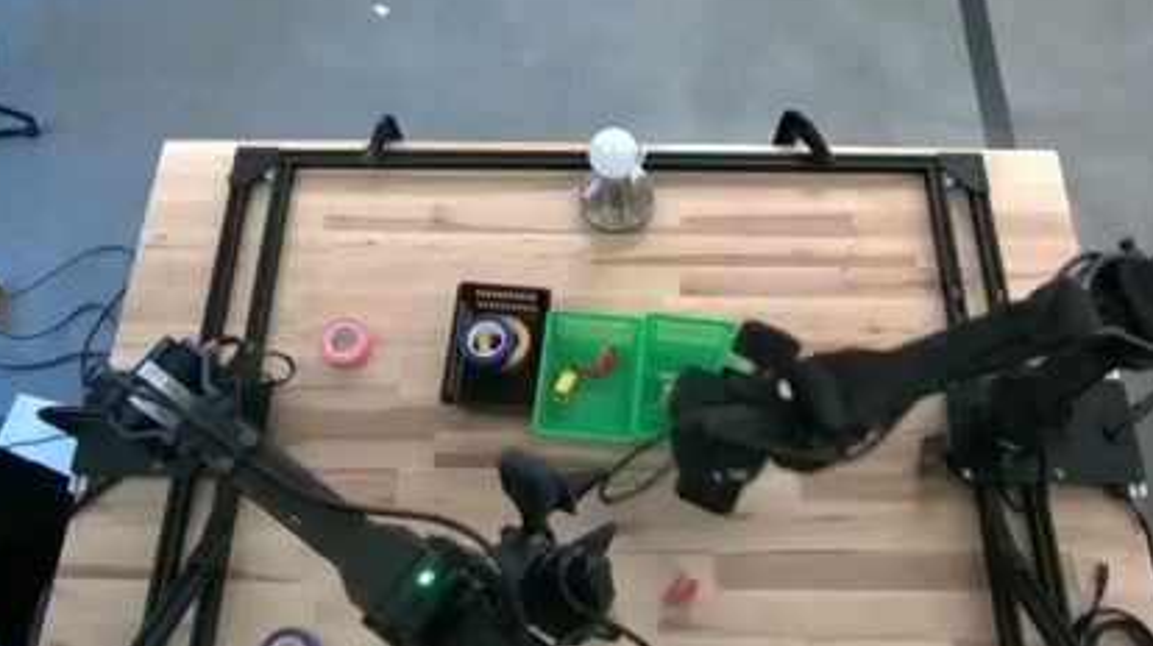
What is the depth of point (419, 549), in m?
0.61
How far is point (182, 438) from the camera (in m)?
0.61
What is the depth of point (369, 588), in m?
0.60
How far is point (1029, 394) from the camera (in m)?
0.88
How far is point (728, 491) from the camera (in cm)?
85.3
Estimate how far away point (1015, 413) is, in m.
0.89
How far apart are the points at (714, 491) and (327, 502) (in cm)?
38.2
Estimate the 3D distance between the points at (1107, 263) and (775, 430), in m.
0.28
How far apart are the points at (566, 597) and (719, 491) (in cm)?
22.7
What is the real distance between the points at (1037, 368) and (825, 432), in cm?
29.8
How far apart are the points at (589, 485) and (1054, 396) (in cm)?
44.9
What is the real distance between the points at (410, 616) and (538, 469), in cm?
14.7
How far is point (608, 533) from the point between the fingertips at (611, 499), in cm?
3.0
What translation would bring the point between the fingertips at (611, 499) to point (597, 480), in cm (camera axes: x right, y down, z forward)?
-1.3, -2.4, -3.1
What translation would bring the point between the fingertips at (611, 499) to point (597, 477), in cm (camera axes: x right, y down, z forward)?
-1.3, -2.6, -3.1
